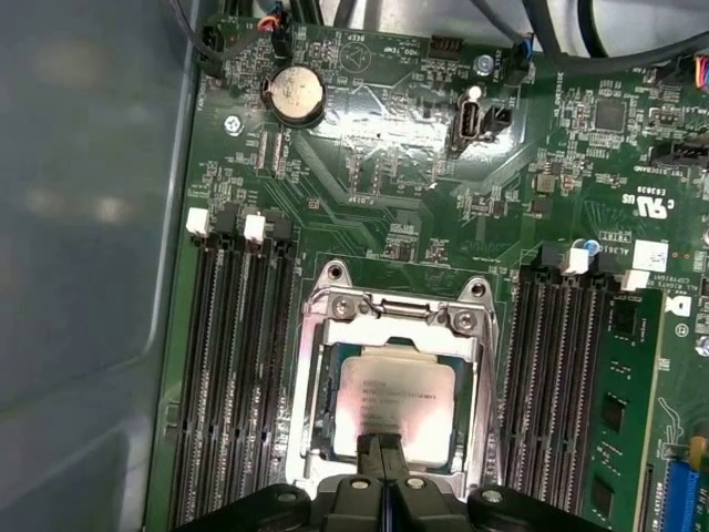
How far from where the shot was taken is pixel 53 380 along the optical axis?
113 mm

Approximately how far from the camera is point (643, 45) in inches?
7.34

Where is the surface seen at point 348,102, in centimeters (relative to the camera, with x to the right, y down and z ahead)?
(-0.2, -6.7, 17.4)

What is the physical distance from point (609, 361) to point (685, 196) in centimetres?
7.4

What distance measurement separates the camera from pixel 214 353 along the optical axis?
0.171 meters

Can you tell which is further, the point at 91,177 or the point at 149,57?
the point at 149,57

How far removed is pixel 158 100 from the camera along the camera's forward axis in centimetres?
15.1

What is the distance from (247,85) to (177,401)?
128mm

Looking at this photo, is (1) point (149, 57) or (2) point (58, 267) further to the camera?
(1) point (149, 57)

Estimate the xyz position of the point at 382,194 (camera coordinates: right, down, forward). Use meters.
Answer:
(0.012, -0.031, 0.173)

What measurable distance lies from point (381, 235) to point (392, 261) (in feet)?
0.036

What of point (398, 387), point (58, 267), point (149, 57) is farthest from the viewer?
point (398, 387)

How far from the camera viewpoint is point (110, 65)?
121mm

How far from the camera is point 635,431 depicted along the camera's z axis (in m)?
0.144

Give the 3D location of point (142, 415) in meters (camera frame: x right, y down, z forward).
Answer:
(-0.080, 0.055, 0.166)

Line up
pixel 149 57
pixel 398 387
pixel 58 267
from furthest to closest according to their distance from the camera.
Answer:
pixel 398 387 > pixel 149 57 > pixel 58 267

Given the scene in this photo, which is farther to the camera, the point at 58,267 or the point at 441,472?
the point at 441,472

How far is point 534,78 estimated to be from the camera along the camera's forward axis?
0.173 meters

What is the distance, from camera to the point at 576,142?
0.173 metres

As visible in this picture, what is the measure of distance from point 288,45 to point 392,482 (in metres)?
0.158

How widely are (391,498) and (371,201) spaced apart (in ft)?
0.349

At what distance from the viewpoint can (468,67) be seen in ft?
0.569

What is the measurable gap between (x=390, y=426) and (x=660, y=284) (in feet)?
0.397
